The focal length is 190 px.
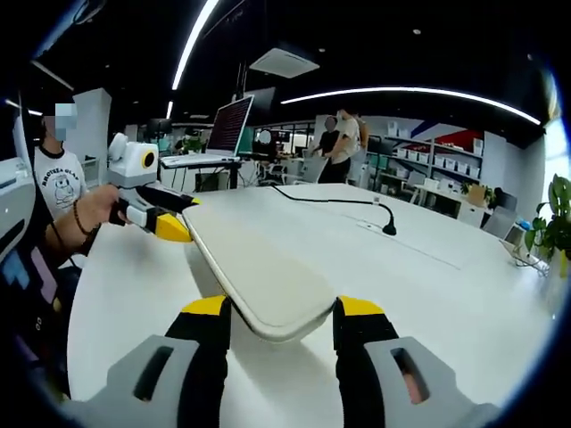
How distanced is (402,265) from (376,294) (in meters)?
0.111

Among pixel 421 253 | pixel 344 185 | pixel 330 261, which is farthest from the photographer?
pixel 344 185

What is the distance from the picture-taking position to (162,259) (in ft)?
0.760

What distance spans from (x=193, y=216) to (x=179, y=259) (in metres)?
0.083

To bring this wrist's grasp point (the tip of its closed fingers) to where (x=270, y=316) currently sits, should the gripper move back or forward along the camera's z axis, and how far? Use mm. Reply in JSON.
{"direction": "back", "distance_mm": 39}

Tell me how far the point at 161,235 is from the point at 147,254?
0.292 feet

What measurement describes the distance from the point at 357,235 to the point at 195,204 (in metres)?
0.321

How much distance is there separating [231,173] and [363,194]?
62.7cm

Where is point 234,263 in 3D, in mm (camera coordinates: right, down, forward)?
(-36, 36, 130)

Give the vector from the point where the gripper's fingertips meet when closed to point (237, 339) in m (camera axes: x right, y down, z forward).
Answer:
(-0.052, 0.056, 0.009)

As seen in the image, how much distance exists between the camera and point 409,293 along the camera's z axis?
0.200 m

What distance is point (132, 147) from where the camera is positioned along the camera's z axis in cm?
18.9

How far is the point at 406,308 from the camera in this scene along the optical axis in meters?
0.175

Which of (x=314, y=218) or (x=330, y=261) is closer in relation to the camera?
(x=330, y=261)

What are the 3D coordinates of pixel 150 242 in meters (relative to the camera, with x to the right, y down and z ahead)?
(-0.231, 0.050, 0.266)

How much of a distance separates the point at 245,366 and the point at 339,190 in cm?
85.8

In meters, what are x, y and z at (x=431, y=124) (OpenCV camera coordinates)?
(3.658, -2.219, 3.182)

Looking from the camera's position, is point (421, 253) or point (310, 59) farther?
point (310, 59)

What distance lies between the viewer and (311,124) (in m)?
5.105

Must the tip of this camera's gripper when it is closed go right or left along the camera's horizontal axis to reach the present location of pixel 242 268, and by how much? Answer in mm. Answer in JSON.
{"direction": "left", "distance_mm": 40}

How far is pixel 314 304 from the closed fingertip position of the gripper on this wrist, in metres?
0.034

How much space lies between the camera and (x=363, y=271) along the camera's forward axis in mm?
255

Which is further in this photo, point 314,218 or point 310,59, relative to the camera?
point 310,59

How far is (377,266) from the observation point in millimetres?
270

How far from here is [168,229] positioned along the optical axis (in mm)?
189

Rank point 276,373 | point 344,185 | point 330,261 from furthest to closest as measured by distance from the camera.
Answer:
1. point 344,185
2. point 330,261
3. point 276,373

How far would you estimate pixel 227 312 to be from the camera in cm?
8.9
